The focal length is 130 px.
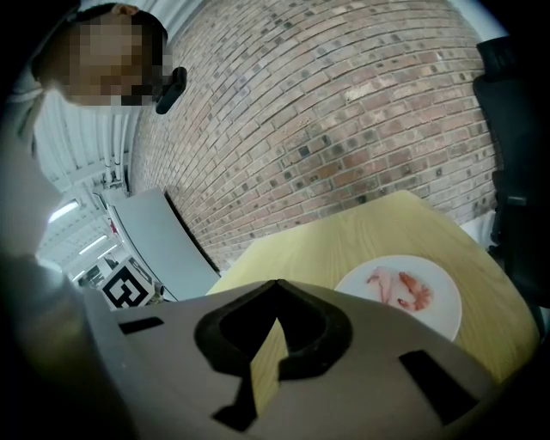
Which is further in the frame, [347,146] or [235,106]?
[235,106]

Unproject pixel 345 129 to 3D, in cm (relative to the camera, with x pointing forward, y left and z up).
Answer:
(41.8, -27.2, 33.7)

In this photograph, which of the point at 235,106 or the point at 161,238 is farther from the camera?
the point at 161,238

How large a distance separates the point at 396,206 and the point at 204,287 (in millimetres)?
1573

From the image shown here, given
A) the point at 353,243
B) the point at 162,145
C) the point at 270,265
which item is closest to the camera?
the point at 353,243

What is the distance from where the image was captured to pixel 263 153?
1.955 feet

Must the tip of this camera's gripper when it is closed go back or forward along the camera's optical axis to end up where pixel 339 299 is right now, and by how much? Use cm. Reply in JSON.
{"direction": "back", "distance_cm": 3.8}

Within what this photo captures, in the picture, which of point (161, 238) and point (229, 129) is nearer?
point (229, 129)

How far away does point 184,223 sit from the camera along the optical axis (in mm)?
1252

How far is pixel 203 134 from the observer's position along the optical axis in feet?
2.199

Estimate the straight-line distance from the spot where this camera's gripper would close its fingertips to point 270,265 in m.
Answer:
0.244

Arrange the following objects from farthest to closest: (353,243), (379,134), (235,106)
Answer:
(235,106) → (379,134) → (353,243)

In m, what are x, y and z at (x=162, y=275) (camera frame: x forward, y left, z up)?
(0.863, 0.999, -0.530)

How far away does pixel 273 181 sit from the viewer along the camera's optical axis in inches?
25.37

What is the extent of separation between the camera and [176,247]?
105.6 centimetres

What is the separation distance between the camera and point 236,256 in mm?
1089

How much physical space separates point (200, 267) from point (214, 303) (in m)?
1.445

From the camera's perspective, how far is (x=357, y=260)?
198 mm

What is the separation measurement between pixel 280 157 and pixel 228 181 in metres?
0.370

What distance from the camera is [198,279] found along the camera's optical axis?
1.128 m

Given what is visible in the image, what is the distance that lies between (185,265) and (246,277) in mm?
1131

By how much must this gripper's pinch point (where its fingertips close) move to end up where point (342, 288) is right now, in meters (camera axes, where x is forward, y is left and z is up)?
(0.052, -0.101, -0.051)

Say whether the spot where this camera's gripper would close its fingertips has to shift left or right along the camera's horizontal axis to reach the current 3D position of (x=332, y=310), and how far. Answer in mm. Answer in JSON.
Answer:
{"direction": "right", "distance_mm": 37}

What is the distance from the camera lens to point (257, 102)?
1.597 ft

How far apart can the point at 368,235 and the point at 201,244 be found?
1.479 m

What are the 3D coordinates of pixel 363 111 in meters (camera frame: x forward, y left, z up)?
(0.358, -0.330, 0.396)

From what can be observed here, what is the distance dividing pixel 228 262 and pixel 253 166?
984 millimetres
